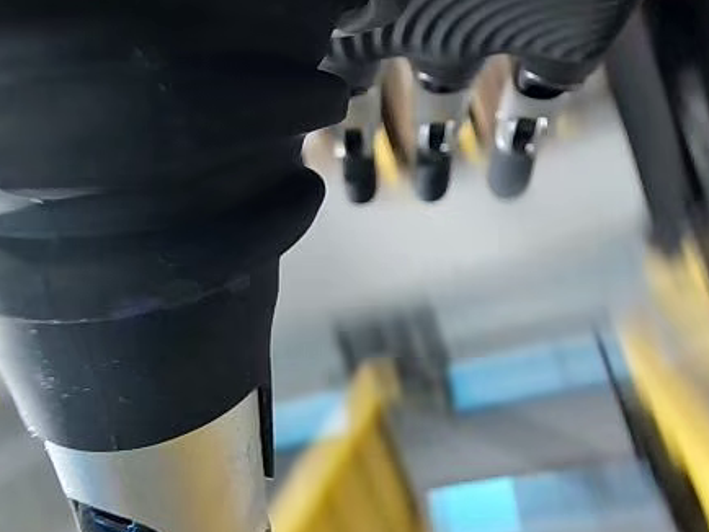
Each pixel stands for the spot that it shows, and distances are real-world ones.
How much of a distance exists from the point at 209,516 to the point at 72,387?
0.110 ft

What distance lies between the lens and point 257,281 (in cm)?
7.6

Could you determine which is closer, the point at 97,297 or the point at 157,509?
the point at 97,297

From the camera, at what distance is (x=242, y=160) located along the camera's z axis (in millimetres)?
64

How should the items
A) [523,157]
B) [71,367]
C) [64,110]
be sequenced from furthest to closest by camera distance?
[523,157] > [71,367] > [64,110]

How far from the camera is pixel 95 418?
3.05 inches

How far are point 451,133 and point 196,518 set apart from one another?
13.1 centimetres

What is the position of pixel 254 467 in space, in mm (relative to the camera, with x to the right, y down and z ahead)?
(-19, 37, 93)

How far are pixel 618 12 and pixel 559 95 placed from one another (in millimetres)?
44

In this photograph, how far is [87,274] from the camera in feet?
0.200

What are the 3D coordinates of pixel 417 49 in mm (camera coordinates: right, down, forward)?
(12, -42, 94)

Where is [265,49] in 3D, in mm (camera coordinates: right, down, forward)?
(-11, -27, 60)

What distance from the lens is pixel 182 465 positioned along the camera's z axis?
0.084 m

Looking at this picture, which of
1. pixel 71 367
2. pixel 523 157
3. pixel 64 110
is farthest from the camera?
pixel 523 157

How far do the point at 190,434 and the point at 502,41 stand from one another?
0.090 metres

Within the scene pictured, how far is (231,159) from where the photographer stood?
0.201 feet

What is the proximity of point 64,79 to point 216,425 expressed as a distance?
0.183ft

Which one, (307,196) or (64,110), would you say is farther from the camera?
(307,196)

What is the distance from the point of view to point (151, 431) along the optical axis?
7.9 centimetres

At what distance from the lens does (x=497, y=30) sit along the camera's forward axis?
9.0 centimetres

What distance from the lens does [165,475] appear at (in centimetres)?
8.4
